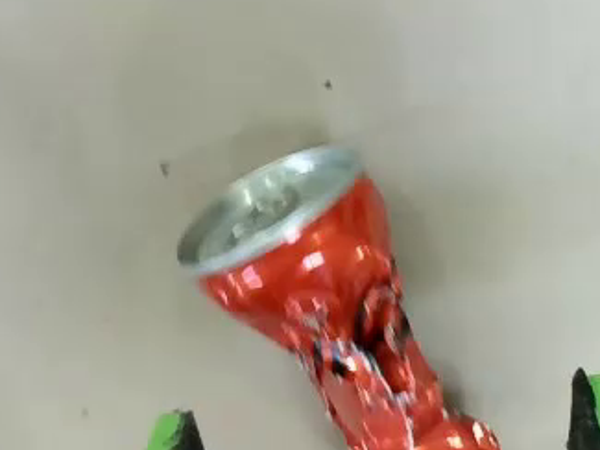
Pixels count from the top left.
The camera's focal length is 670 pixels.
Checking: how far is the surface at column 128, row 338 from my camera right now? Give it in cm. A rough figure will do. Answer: Around 21 cm
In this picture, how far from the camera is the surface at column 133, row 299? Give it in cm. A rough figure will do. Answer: Around 21 cm
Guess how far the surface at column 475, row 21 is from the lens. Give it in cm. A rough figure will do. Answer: Around 17 cm
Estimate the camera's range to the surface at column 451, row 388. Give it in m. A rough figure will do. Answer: Around 0.22 m
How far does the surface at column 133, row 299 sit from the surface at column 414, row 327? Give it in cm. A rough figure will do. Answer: Around 9 cm
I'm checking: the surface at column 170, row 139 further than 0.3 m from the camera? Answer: No
